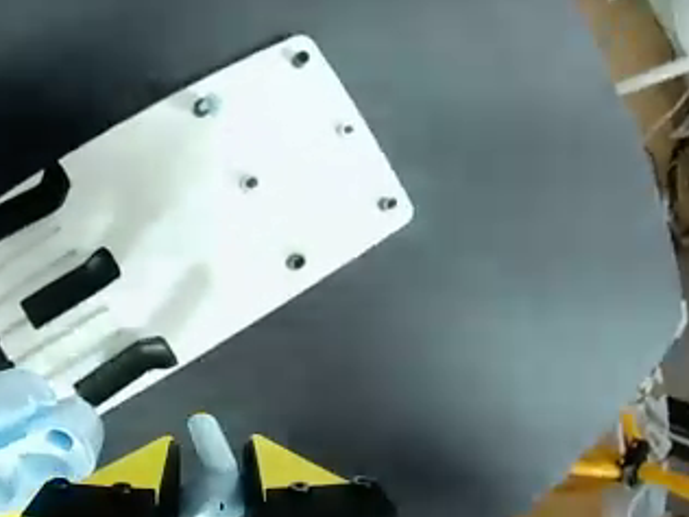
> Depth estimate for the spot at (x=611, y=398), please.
About 18.0 in from the camera.
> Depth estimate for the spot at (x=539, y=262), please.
About 15.8 in from the camera.
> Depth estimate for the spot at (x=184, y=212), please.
About 11.1 in from the camera.
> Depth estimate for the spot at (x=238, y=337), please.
About 11.8 in from the camera.
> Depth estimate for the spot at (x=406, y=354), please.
About 13.7 in from the camera.
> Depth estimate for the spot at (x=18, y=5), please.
About 9.6 in from the camera.
